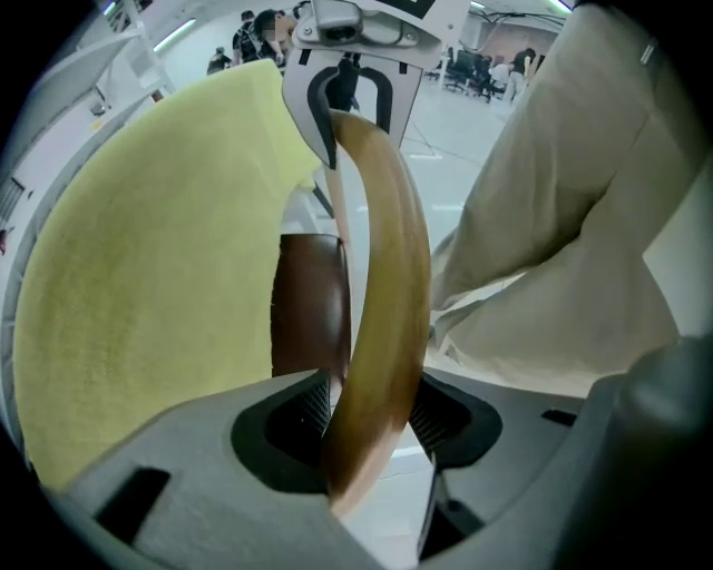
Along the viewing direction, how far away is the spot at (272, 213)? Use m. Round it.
0.22m
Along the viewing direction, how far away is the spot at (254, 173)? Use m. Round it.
0.17m
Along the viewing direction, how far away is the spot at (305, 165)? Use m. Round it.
0.35m
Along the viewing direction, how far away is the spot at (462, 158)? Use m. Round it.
1.18m
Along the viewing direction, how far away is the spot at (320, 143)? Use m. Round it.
0.12m
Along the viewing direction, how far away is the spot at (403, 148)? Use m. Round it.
1.22m
